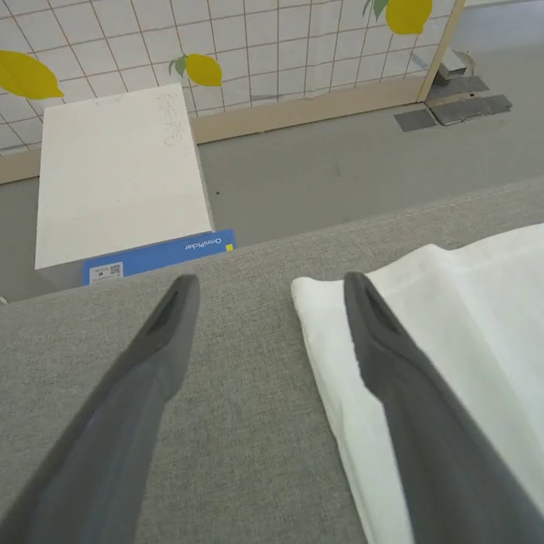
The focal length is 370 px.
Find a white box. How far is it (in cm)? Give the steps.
Location: (122, 201)
Endpoints: (38, 201), (200, 171)
Size in pixels = sqrt((200 - 38)^2 + (201 - 171)^2) = 165 px
Physical size: about 22.7 cm
Depth = focal length * physical size / size in pixels = 370 * 22.7 / 165 = 50.9 cm
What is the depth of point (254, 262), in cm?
21.7
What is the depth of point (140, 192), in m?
0.51
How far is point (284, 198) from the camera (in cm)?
67.8
